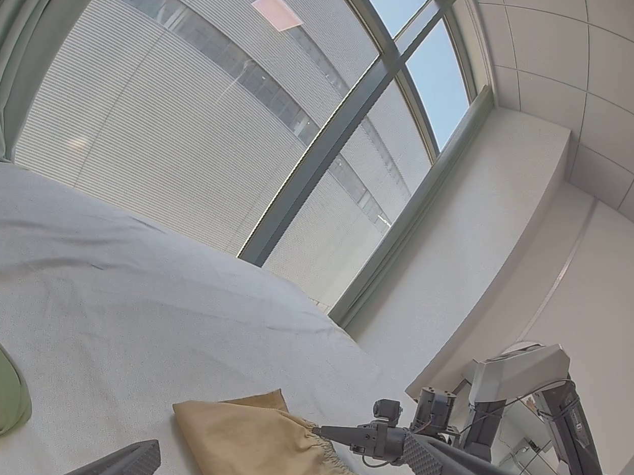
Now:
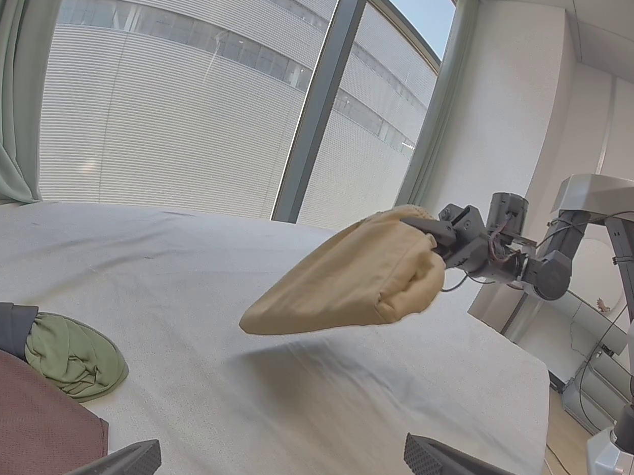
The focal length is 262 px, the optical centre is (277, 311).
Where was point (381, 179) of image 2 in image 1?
[353, 247]
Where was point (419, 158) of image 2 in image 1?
[393, 236]
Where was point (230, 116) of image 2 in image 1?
[230, 143]
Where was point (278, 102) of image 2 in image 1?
[278, 146]
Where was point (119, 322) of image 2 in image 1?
[37, 343]
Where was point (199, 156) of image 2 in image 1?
[187, 172]
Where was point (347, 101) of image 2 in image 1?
[339, 164]
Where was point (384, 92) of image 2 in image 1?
[380, 167]
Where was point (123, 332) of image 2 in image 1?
[38, 358]
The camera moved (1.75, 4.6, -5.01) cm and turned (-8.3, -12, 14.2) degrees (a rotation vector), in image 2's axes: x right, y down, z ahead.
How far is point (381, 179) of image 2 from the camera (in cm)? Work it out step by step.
Match in image 1: (353, 247)
Lens distortion: too large to triangulate
Depth by eye ≈ 172.5 cm
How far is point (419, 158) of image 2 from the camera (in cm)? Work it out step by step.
Match in image 1: (393, 236)
Lens distortion: too large to triangulate
Depth by eye ≈ 163.7 cm
